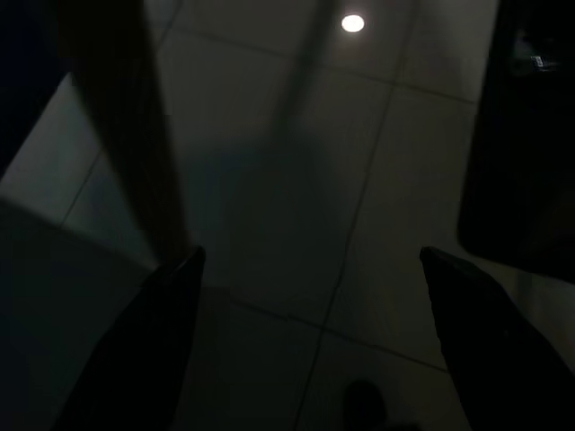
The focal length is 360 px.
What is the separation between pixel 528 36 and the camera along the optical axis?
31.14 inches

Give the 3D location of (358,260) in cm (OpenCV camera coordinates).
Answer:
(14.3, 8.7, 71.4)

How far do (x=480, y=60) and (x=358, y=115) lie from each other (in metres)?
0.336

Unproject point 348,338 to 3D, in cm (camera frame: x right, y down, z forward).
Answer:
(11.4, 22.6, 66.8)

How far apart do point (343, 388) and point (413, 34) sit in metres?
0.823

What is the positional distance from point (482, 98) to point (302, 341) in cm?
67.9

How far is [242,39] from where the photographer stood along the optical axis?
876mm

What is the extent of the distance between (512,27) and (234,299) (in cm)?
92.2

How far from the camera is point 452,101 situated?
2.714 feet

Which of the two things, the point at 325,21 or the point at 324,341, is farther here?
the point at 325,21

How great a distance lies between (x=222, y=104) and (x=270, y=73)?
0.460 feet

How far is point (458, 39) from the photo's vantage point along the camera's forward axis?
0.872 metres

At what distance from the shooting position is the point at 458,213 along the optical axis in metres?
0.746

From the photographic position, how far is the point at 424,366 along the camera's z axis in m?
0.647

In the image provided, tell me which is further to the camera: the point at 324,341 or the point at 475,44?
the point at 475,44

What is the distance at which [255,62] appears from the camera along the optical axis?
0.860 metres

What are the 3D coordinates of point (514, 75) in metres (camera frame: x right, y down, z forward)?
(0.529, -0.329, 0.823)

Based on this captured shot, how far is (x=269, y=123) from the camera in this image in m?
0.820

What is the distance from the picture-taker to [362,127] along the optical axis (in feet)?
2.666

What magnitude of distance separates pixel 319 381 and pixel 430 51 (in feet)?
2.587
